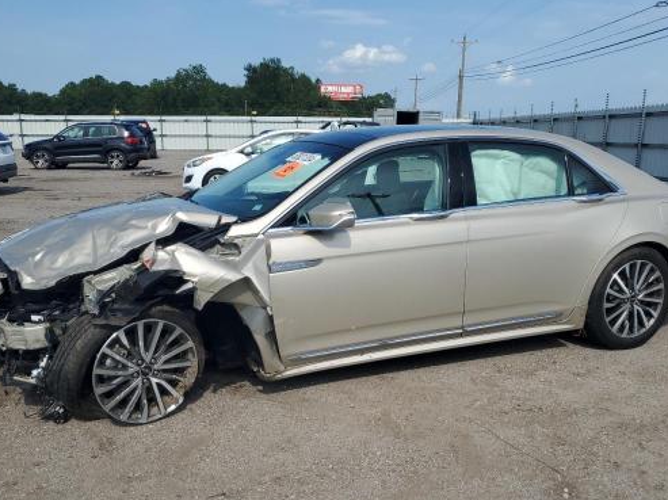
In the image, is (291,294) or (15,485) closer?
(15,485)

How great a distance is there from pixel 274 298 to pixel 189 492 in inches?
46.3

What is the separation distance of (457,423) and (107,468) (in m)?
1.95

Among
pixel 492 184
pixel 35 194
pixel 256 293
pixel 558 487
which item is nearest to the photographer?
pixel 558 487

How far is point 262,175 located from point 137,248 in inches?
44.2

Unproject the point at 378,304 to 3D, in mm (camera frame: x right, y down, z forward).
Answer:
(278, 338, 3997)

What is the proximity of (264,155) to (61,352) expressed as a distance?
2.27 meters

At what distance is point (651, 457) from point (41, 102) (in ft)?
275

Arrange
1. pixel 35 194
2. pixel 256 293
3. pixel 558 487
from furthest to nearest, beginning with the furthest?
pixel 35 194 > pixel 256 293 > pixel 558 487

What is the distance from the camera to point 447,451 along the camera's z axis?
344 cm

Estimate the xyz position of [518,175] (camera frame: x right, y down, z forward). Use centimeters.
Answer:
(130, -53, 459)

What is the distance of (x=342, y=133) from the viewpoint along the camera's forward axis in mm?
4735

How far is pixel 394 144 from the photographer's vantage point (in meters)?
4.26

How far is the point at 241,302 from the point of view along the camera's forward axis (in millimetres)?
3765

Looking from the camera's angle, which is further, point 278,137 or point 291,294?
point 278,137

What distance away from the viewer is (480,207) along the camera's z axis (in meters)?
4.34

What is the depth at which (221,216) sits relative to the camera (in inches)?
157

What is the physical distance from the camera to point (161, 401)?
3772 millimetres

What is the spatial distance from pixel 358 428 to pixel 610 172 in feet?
9.06

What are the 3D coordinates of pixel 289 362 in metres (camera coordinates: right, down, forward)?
(-0.27, 0.69, 3.89)

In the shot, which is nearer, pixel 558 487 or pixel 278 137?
pixel 558 487

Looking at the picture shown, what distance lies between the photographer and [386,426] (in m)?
3.70

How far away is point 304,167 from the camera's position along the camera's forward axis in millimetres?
4322
